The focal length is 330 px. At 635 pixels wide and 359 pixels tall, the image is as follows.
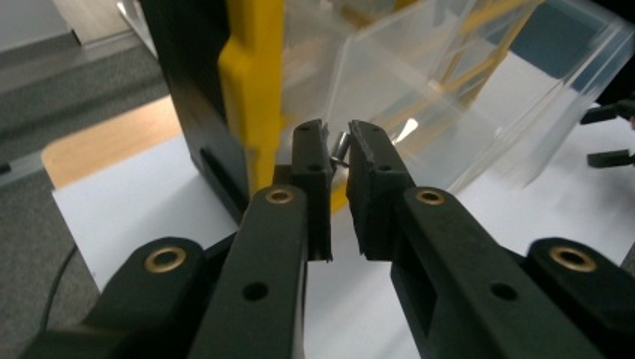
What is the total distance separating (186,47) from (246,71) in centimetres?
7.3

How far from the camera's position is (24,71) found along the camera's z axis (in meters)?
1.394

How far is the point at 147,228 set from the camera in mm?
371

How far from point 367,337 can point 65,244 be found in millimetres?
1093

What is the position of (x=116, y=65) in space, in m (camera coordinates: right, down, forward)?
(-0.928, -0.530, 1.486)

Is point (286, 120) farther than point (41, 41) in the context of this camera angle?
No

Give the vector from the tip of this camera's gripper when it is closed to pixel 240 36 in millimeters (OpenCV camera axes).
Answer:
(-37, -56, 29)

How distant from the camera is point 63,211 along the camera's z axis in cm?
37.6

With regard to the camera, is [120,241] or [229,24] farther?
[120,241]

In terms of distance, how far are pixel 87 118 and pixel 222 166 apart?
133.6cm

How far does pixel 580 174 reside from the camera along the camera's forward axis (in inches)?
19.64

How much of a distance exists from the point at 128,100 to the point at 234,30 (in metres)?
1.480

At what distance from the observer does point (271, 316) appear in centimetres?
4.9

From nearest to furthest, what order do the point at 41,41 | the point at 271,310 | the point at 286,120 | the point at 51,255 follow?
the point at 271,310 < the point at 286,120 < the point at 51,255 < the point at 41,41

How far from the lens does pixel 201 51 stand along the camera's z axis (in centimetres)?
17.5

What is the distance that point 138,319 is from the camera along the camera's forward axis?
0.051 meters

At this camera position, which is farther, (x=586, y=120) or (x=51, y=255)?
(x=51, y=255)

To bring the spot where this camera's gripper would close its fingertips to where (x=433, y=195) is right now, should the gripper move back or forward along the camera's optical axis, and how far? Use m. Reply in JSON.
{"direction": "back", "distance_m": 0.026}

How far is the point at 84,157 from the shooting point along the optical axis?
44.2 cm

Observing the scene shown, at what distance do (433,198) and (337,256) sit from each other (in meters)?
0.309

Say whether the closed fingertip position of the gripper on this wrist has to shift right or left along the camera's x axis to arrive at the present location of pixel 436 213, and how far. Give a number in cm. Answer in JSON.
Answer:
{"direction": "right", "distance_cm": 2.2}

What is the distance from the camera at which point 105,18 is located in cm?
165.8

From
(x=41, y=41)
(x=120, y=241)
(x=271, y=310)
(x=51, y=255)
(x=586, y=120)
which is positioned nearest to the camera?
(x=271, y=310)

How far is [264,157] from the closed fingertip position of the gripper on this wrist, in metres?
0.110

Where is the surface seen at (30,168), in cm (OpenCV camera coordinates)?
(-102.2, -4.1, 114.9)

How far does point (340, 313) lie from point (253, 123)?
249 millimetres

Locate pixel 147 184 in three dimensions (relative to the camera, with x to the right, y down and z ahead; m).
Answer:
(-0.212, 0.006, 0.403)
